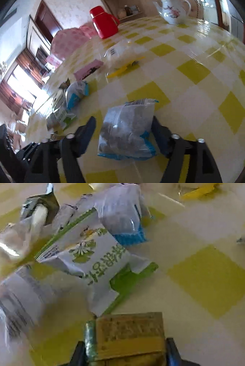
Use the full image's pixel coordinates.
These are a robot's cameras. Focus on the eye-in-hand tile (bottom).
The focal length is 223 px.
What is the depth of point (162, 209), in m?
0.227
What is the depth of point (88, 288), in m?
0.146
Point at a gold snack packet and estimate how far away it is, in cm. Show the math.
Position in the image: (127, 347)
Opposite edges: (86, 352), (165, 349)
Apparent size = √((165 − 86)² + (352 − 349)²) = 79 px
Real size ≈ 3.9 cm
Depth = focal length × real size ÷ apparent size = 223 × 3.9 ÷ 79 = 11.0 cm
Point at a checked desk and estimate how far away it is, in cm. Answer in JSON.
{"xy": [214, 279], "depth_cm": 16.0}
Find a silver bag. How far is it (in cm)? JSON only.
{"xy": [19, 300], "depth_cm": 12.9}
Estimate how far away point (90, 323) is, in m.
0.115
